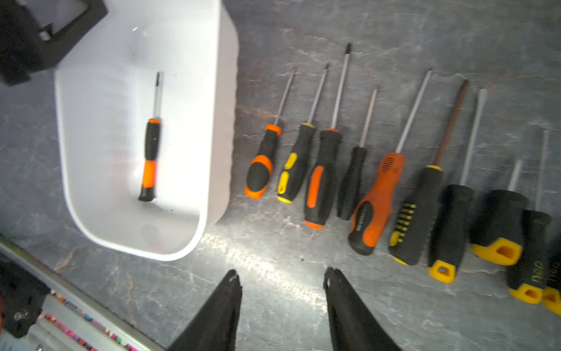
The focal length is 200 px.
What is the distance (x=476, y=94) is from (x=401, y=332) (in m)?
0.246

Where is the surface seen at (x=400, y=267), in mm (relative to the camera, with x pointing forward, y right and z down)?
(208, 126, 95)

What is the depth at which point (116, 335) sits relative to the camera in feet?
0.825

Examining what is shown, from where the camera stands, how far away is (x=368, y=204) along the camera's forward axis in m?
0.194

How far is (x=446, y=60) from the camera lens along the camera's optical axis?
0.701 ft

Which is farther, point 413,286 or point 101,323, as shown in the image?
point 101,323

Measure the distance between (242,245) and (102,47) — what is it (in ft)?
0.828

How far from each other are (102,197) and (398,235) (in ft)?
1.056

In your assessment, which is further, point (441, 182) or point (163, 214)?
point (163, 214)

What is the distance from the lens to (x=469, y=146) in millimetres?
204

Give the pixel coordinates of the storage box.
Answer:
[224, 91]

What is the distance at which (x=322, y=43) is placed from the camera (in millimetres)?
235

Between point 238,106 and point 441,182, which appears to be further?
point 238,106

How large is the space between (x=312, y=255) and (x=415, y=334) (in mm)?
125

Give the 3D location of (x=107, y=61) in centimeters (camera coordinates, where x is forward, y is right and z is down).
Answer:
(21.7, -19.3, -11.3)

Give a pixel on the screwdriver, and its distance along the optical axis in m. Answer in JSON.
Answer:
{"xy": [150, 157], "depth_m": 0.240}

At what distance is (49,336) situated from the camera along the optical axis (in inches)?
10.46

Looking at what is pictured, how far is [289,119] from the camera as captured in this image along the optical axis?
0.235 m

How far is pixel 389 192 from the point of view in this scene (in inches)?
7.72

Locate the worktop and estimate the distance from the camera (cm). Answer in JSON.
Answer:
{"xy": [273, 258], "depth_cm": 22.7}
